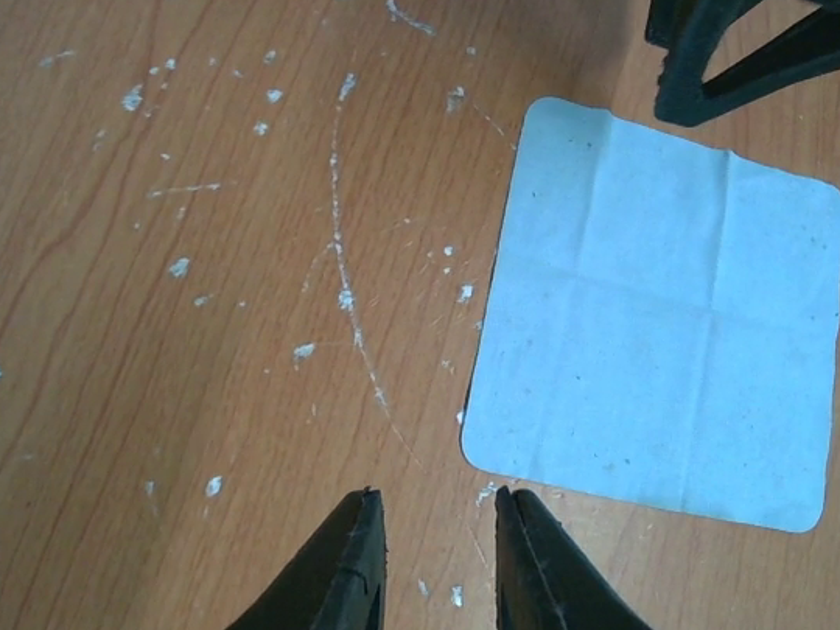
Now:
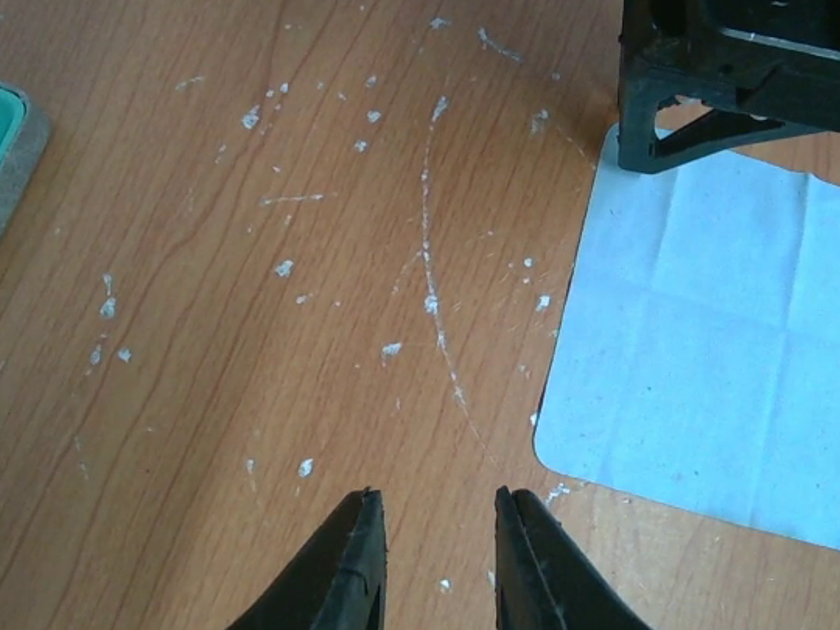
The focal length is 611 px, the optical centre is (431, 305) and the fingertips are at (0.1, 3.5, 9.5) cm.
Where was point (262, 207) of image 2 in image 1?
[150, 200]
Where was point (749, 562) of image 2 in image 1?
[681, 547]
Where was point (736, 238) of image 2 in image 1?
[660, 218]
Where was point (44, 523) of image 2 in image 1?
out of view
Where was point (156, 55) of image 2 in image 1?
[14, 25]
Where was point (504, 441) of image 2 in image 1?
[430, 441]
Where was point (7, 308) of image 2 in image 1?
out of view
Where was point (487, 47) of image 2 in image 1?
[397, 19]
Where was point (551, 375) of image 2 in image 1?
[477, 369]
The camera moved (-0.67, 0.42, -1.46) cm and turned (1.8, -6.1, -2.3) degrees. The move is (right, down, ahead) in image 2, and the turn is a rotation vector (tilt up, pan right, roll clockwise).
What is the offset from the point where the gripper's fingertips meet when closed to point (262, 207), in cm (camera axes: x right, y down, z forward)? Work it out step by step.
Same point in image 1: (150, 200)
Lens distortion: small
With the camera's turn undone = (150, 200) rotated by (-1.8, 6.1, 2.3) degrees = (230, 214)
Shift in x = 230 - 262 = -32 px
Pixels from centre = 230 - 431 = -201 px
Depth = (focal length * move right - pixels from centre * move ahead) / shift = (611 * (-0.67) - (-201) * (-1.46)) / (-32) = (-409.37 - 293.46) / (-32) = -702.83 / (-32) = 22.0 cm
Right of the camera = (x - centre x) * depth / focal length = (262 - 431) * 22.0 / 611 = -6.1 cm
Down from the camera = (y - centre y) * depth / focal length = (207 - 305) * 22.0 / 611 = -3.5 cm
Offset = (right, down, depth) - fingertips = (-6.1, -3.5, 22.0) - (0.1, 3.5, 9.5) = (-6.2, -7.0, 12.5) cm
Would the fingertips close on that exact spot? no
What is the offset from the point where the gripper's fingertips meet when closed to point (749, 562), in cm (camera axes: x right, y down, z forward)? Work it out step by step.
Same point in image 1: (681, 547)
Lens distortion: small
With the camera's turn undone = (681, 547) rotated by (-1.8, 6.1, 2.3) degrees = (754, 595)
Shift in y = 595 - 562 = 33 px
Pixels from centre = 595 - 305 = 290 px
Depth = (focal length * move down - pixels from centre * move ahead) / shift = (611 * 0.42 - 290 * (-1.46)) / 33 = (256.62 - (-423.4)) / 33 = 680.02 / 33 = 20.6 cm
Right of the camera ≈ 10.8 cm
Down from the camera ≈ 8.8 cm
Offset = (right, down, depth) - fingertips = (10.8, 8.8, 20.6) - (0.1, 3.5, 9.5) = (10.7, 5.3, 11.1) cm
Would the fingertips close on that exact spot? no
